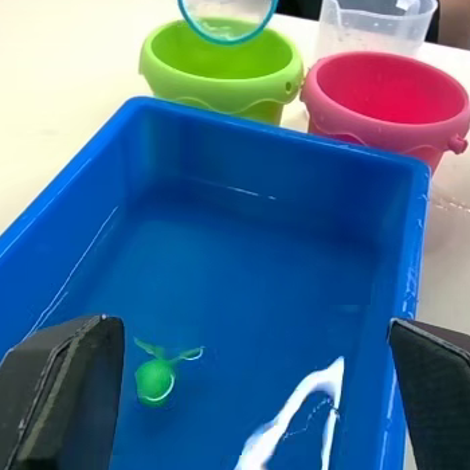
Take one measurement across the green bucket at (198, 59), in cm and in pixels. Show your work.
Actual size ≈ 10.5 cm
Opposite edges: (142, 47), (300, 83)
Apparent size = sqrt((300 - 142)^2 + (83 - 47)^2) = 162 px
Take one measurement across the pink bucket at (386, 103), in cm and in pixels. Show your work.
Actual size ≈ 10.5 cm
Opposite edges: (307, 79), (467, 128)
Apparent size = sqrt((467 - 307)^2 + (128 - 79)^2) = 167 px
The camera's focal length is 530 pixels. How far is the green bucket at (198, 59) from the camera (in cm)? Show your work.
Distance from the camera = focal length * actual size / apparent size = 530 * 10.5 / 162 = 34.4 cm
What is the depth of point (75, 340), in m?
0.076
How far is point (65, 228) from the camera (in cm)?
26.9
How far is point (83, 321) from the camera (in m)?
0.084
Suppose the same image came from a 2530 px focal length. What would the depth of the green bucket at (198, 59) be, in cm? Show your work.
Distance from the camera = focal length * actual size / apparent size = 2530 * 10.5 / 162 = 164.0 cm
